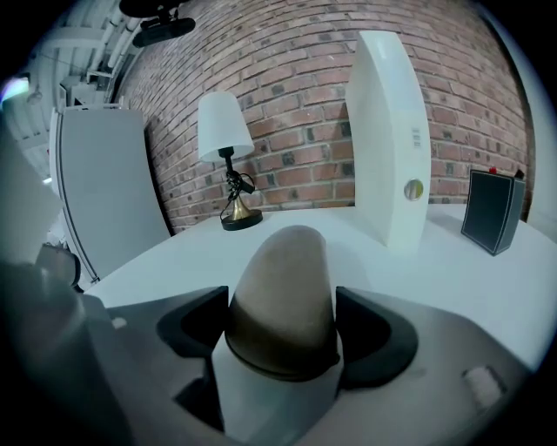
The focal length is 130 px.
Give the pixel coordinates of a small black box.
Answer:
[493, 209]

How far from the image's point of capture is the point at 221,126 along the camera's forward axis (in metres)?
0.264

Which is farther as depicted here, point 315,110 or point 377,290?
point 315,110

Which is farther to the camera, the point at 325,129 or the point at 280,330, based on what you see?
the point at 325,129

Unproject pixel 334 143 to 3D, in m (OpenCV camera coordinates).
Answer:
(0.169, -0.237, 0.335)

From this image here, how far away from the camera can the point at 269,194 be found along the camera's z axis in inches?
18.43

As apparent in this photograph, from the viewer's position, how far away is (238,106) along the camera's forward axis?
0.938ft

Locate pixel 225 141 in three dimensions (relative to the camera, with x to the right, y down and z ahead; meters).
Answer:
(-0.122, -0.194, 0.269)

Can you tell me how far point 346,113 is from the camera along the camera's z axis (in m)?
0.287

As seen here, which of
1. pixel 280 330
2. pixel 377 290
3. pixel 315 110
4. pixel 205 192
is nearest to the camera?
pixel 280 330

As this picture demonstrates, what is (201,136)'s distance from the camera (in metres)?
0.278

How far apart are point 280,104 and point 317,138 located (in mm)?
167

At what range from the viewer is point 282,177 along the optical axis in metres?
0.428

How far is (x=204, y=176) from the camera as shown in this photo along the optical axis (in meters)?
0.535

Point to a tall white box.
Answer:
(392,131)

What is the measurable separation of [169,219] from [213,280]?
0.926m

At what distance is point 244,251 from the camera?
0.245 m

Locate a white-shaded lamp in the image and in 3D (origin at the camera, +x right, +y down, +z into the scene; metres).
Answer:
[229,160], at (-0.139, -0.181, 0.345)

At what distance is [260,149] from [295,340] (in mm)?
481

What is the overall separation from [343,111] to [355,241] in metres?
0.372
